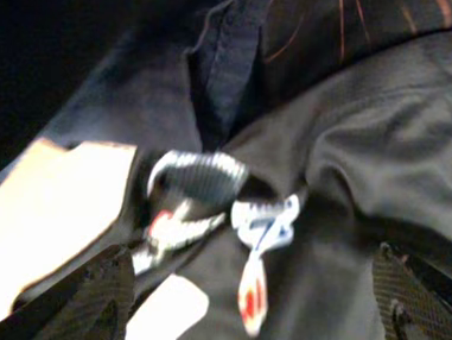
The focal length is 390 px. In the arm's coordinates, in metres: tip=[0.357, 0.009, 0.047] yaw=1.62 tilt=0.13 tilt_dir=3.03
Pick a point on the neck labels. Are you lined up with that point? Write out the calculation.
Neck labels: pixel (252, 233)
Where the gripper would land: (249, 163)
Offset right in the image ~ 0.001 m
Offset up in the image ~ -0.031 m
Image right, in the arm's axes = (cos(yaw), sin(yaw)) = (cos(1.62), sin(1.62)) = (-0.049, 0.999)
Image up, in the arm's axes = (-sin(yaw), cos(yaw)) = (-0.999, -0.049)
Move = offset right * image right + offset up * image up = 0.001 * (-0.049, 0.999) + (-0.031) * (-0.999, -0.049) = (0.031, 0.003) m
New position = tip + move = (0.357, 0.009) + (0.031, 0.003) = (0.388, 0.012) m
Length of the move = sqrt(0.031**2 + 0.003**2) = 0.031 m
Lined up (within 0.02 m)? 0.031 >= 0.02, so no
